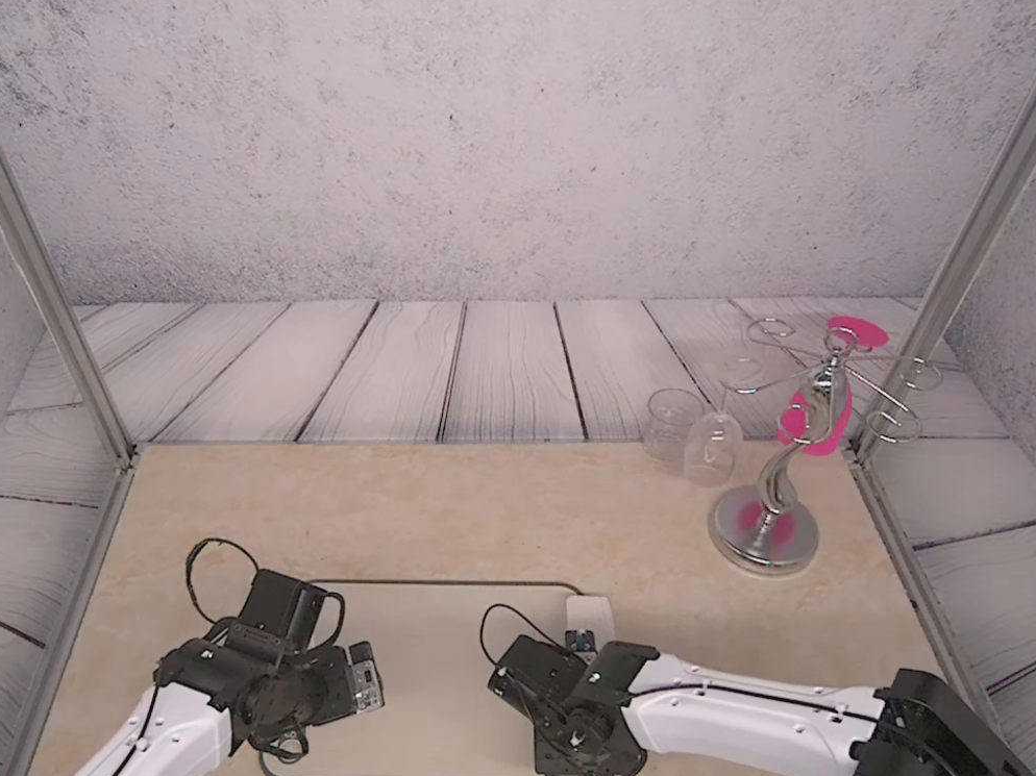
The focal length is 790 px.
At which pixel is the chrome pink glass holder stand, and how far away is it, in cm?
(753, 530), 111.8 cm
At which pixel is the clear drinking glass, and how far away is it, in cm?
(667, 410), 121.9 cm
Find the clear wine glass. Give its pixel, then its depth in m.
(713, 443), 1.032 m
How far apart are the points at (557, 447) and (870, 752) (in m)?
0.82
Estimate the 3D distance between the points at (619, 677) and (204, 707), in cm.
31.5
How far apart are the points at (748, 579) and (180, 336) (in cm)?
86.5
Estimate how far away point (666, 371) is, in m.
1.17
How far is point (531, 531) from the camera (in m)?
1.13
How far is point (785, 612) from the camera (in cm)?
103.9
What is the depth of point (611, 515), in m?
1.15
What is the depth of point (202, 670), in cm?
59.3
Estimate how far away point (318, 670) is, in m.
0.76
